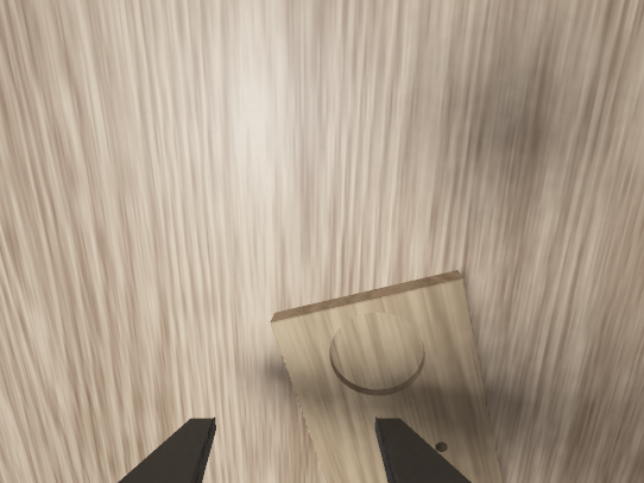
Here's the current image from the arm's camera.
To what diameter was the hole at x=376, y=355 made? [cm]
4.0 centimeters

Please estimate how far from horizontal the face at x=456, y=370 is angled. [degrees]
0 deg

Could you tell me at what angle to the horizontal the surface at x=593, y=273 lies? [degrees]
0 deg

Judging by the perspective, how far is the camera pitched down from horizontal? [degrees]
74 deg

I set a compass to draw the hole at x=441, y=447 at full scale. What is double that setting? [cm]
0.6 centimeters

